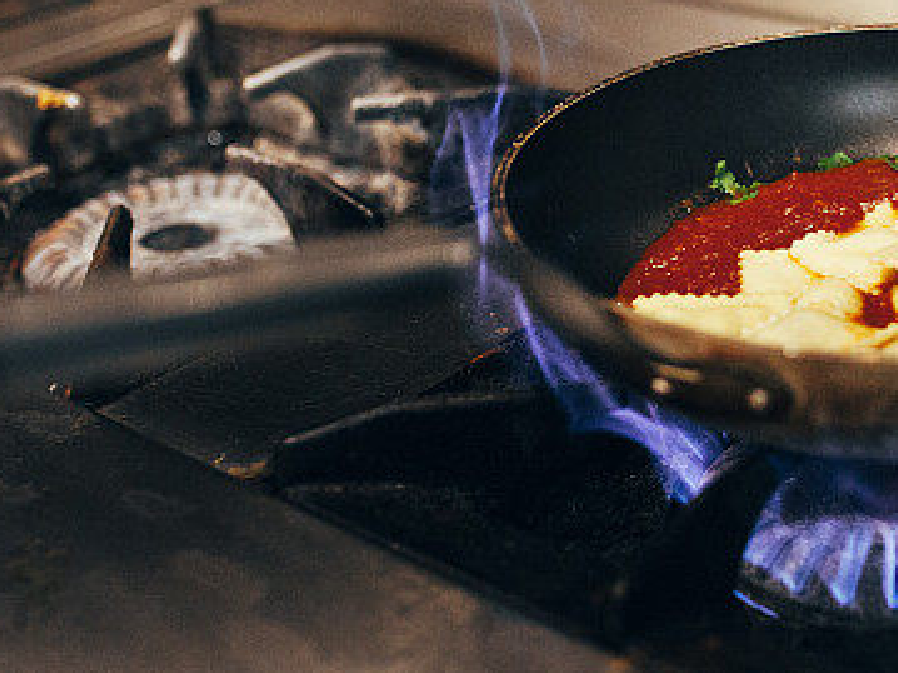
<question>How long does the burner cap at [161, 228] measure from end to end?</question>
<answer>Approx. 10.5 cm.</answer>
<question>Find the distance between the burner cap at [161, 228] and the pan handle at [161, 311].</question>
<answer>Approx. 32.0 cm.</answer>
